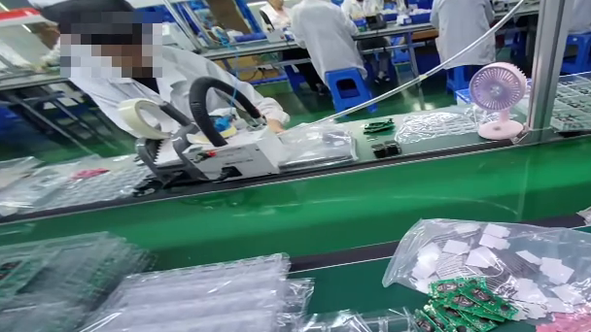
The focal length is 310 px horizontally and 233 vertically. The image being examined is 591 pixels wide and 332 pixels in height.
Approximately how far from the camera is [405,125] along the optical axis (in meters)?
0.936

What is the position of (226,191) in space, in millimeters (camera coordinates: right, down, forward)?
(-153, 87, 876)

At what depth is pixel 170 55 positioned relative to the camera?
1.403 m

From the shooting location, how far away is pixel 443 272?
0.340 meters

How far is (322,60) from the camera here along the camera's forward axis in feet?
11.200

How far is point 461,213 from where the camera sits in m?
0.802

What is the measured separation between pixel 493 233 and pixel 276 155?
611 millimetres

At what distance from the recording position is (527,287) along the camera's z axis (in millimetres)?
278

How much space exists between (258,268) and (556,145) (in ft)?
2.362

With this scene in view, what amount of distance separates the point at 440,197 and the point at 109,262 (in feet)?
2.223

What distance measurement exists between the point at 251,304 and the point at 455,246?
27.5 cm

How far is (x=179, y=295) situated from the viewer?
45.6 centimetres

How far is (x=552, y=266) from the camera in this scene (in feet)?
0.952

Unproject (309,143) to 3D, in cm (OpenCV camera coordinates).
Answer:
(3.9, -8.2, 96.8)

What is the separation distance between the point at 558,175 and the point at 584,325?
608 millimetres

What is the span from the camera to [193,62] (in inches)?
55.28

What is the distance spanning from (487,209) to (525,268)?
57.1 cm

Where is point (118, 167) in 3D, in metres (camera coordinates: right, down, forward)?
(-0.484, 0.034, 1.271)
